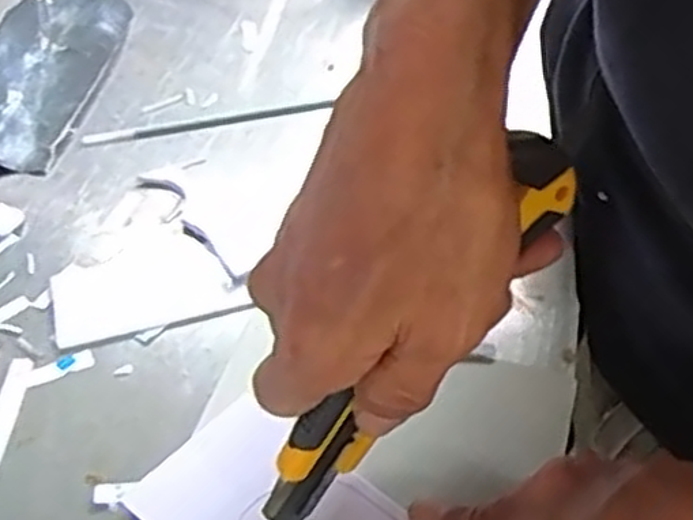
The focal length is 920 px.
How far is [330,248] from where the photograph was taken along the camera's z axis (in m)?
0.258

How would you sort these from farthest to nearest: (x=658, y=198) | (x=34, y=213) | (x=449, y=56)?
(x=34, y=213) > (x=658, y=198) > (x=449, y=56)

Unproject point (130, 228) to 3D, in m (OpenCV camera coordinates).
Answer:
(-0.095, -0.014, 0.433)

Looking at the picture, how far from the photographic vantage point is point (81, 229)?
0.433 m

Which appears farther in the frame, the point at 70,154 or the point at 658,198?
the point at 70,154

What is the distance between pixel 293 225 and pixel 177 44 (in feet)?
0.960

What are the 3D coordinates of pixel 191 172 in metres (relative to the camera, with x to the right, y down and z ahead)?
(-0.072, -0.042, 0.457)

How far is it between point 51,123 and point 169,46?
0.274 feet

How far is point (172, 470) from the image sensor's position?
346 mm

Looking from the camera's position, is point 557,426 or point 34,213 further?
point 34,213

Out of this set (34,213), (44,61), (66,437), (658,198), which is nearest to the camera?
(658,198)

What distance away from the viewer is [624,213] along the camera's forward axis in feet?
1.143

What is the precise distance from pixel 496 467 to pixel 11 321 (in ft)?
0.684

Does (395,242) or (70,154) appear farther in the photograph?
(70,154)

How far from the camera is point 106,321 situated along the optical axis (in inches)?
15.73

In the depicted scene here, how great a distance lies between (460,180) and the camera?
9.48 inches

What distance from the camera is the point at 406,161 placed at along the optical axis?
242 millimetres

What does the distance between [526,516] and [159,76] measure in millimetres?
328

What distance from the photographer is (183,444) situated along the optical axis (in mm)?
352

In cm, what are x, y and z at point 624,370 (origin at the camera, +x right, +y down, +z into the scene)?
(12.0, 4.8, 38.4)

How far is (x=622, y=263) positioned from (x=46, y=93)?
30.5cm

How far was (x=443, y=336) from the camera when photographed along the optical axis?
253mm
